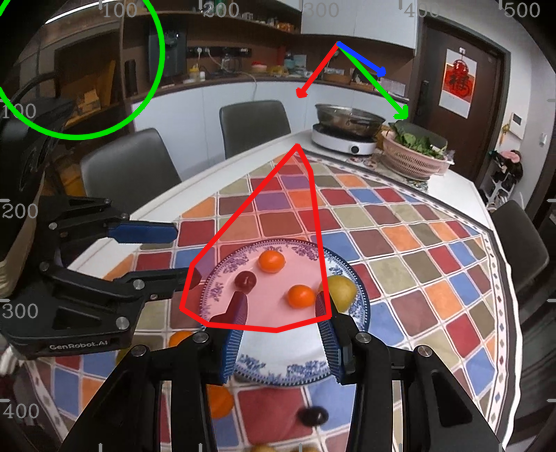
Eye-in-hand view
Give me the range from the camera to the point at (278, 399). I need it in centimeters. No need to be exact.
~18 centimeters
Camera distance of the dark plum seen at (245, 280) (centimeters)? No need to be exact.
~26 centimeters
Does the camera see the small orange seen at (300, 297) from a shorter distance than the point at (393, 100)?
yes
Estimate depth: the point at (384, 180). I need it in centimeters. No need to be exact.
~55 centimeters
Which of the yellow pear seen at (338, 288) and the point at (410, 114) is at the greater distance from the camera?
the point at (410, 114)
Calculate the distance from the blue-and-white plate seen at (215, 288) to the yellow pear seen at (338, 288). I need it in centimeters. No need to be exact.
~15 centimeters
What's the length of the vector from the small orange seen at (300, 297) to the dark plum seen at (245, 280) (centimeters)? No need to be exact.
~7 centimeters
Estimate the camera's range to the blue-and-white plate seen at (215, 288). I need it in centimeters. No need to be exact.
~27 centimeters
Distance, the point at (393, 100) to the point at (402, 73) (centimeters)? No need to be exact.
~39 centimeters
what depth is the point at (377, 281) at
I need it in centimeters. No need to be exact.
~30 centimeters
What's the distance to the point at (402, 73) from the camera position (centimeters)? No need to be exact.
~124 centimeters
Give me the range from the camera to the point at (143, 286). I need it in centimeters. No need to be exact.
~10 centimeters
